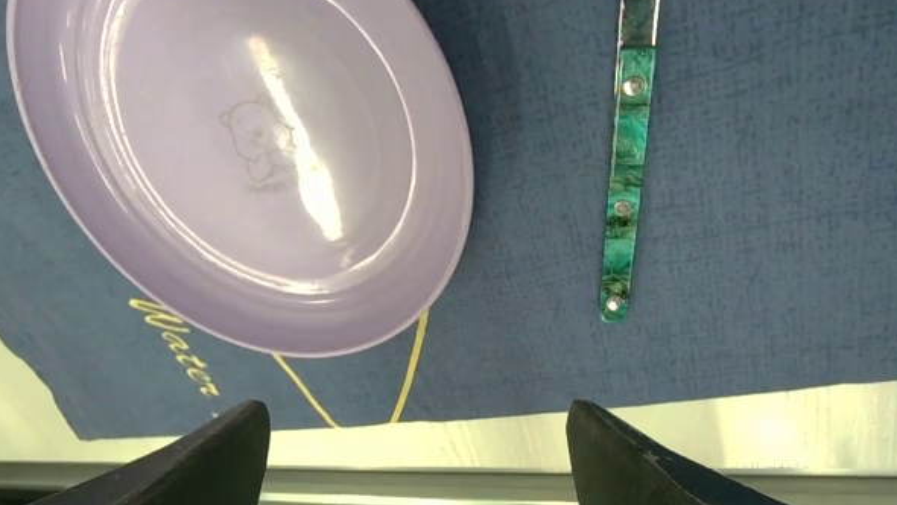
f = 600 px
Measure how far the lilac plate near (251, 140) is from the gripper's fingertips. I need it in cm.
Around 16.5 centimetres, I'd say.
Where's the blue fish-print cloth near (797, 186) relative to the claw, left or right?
I'd say right.
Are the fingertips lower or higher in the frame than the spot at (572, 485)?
In the frame, the fingertips appear higher than the spot at (572, 485).
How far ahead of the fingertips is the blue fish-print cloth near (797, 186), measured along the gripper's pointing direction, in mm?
95 millimetres from the fingertips.
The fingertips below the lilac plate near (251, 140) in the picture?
Yes.
